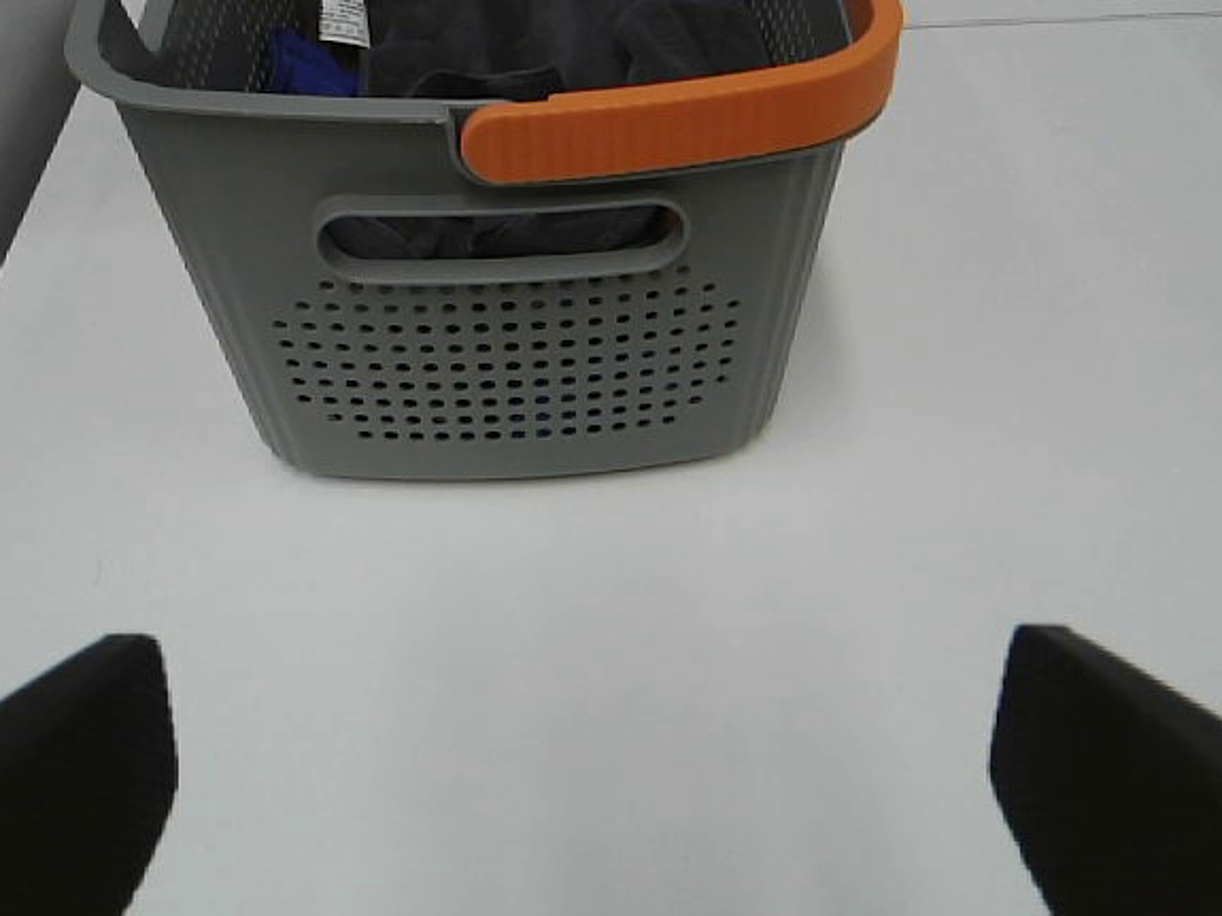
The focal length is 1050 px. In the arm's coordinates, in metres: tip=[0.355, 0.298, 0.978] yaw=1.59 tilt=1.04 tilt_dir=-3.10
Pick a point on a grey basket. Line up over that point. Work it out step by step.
Grey basket: at (525, 328)
Going straight down, the gripper lands: below the image
Gap right in the image ≈ -0.023 m
Gap up in the image ≈ 0.209 m
Image right, in the arm's axes = (cos(yaw), sin(yaw)) = (cos(1.59), sin(1.59)) = (-0.019, 1.000)
Image up, in the arm's axes = (-sin(yaw), cos(yaw)) = (-1.000, -0.019)
Move = gap right × image right + gap up × image up = -0.023 × (-0.019, 1.000) + 0.209 × (-1.000, -0.019) = (-0.209, -0.027) m
Target = tip + move = (0.355, 0.298) + (-0.209, -0.027) = (0.146, 0.271) m
Distance to move = √((-0.209)² + (-0.027)²) = 0.211 m
Lined up before the move (within 0.02 m)? 0.211 ≥ 0.02, so no
